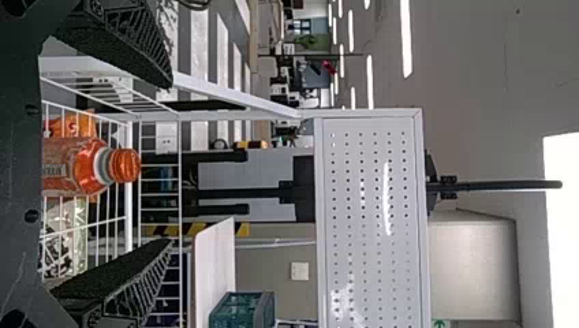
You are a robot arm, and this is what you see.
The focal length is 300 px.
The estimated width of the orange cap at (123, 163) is 0.031 m.
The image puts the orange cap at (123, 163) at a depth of 0.314 m.
